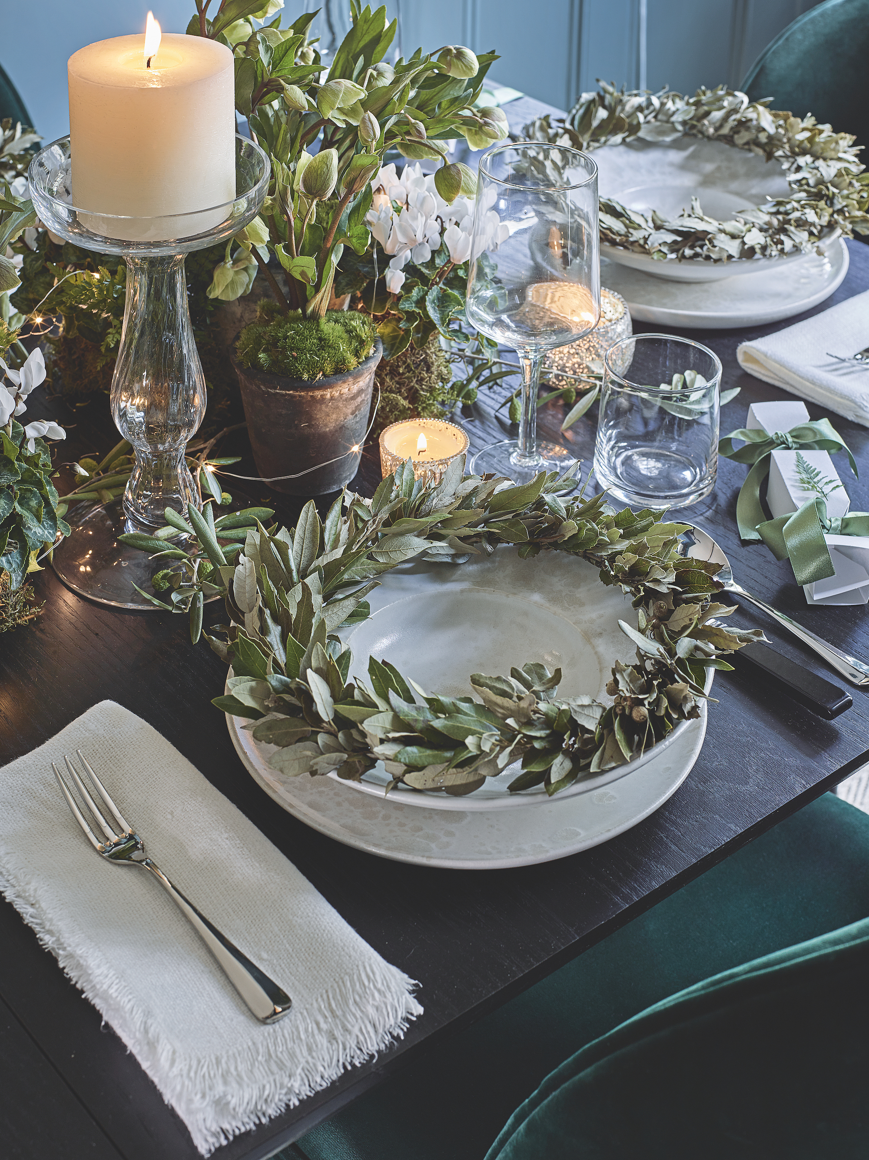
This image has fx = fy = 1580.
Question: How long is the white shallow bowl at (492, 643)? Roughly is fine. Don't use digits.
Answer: two hundred seventy-five millimetres

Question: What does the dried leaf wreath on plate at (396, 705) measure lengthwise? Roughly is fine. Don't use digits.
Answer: three hundred sixteen millimetres

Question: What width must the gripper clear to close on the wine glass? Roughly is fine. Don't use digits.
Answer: eighty-five millimetres

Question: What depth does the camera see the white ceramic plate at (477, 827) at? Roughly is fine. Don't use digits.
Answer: eight hundred seventeen millimetres

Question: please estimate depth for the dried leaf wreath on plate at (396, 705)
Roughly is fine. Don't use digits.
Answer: seven hundred ninety-seven millimetres

